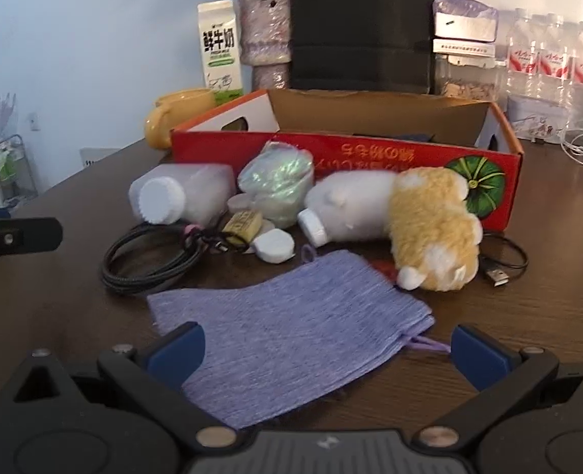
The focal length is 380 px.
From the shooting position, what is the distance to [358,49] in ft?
1.966

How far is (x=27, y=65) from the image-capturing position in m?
1.207

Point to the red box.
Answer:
(343, 170)

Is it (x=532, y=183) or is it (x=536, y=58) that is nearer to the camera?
(x=532, y=183)

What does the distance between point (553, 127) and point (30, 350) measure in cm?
71.3

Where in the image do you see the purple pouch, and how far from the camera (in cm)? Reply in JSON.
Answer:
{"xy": [293, 328], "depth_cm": 21.2}

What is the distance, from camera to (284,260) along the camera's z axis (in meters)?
0.275

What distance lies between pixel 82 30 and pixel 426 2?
109.5 cm

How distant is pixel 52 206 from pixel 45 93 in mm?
1203

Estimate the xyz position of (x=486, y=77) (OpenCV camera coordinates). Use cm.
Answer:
(31.1, -26.3, 51.8)

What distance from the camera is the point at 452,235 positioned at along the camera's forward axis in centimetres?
20.8

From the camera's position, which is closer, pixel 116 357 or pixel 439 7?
pixel 116 357

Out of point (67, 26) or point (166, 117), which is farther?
point (67, 26)

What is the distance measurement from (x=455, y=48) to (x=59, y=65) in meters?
1.340

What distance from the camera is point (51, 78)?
1.167 m

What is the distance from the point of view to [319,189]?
0.278 m

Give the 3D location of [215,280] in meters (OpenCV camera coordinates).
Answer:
(-0.054, 0.031, 0.265)

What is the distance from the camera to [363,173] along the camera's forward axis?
0.276 meters

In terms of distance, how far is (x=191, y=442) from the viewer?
55mm
